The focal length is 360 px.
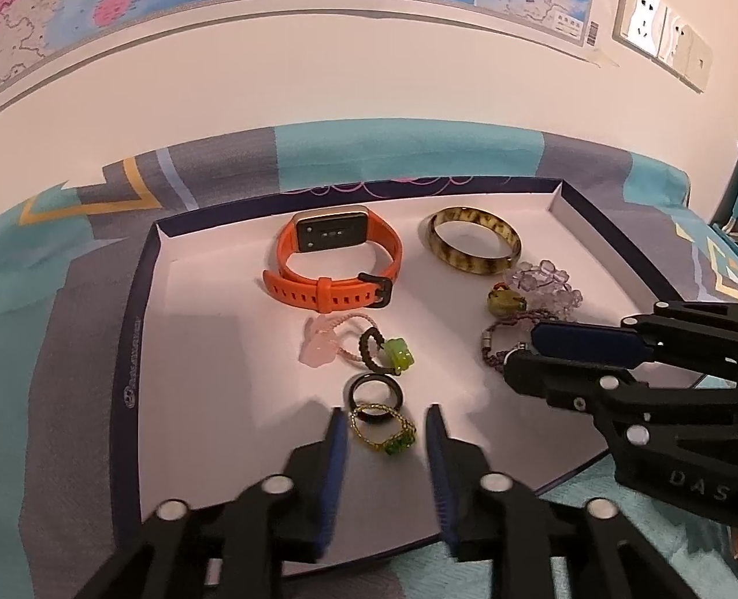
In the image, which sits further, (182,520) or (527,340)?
(527,340)

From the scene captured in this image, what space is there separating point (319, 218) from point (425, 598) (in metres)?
0.184

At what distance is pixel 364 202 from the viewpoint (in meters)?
0.217

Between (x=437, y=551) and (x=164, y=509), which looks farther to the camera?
(x=437, y=551)

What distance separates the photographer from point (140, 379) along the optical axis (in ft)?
0.402

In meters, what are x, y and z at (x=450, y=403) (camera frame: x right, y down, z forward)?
(0.034, 0.044, 0.143)

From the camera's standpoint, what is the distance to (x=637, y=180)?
363mm

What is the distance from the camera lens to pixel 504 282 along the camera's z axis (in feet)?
0.645

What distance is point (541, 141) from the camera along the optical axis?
0.992ft

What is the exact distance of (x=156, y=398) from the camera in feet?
0.431

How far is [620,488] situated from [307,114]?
315mm

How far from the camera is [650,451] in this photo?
65mm

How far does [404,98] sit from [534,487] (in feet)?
0.946

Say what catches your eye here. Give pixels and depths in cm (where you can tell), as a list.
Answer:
- amber bangle (475, 243)
- green stone (388, 439): 12.8 cm
- pink flower ring (319, 350)
- green flower ring (397, 356)
- black ring (374, 393)
- white-lined tray (197, 312): 16.9 cm

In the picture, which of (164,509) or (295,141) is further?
(295,141)

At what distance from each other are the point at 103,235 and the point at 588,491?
368 mm

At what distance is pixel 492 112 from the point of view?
28.9 centimetres

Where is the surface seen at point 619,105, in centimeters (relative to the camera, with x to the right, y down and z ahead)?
(29.6, -24.2, 30.1)
